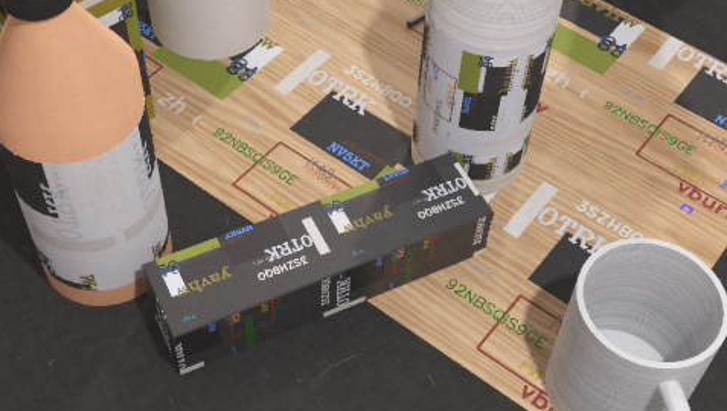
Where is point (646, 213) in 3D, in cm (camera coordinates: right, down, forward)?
(16.5, 0.5, 62.0)

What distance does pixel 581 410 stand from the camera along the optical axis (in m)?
0.517

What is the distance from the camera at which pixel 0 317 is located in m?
0.565

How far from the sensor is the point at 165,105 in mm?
658

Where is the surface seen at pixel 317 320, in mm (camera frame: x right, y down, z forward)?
(-24, 61, 570)

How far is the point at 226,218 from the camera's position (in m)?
0.609

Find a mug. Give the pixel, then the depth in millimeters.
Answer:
(648,323), 551 millimeters

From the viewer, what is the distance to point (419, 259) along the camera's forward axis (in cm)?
57.1

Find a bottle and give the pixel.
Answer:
(490, 29)

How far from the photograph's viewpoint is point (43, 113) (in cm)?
45.6

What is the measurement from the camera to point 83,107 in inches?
18.08

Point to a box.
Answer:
(316, 261)

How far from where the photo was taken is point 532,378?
1.815 feet
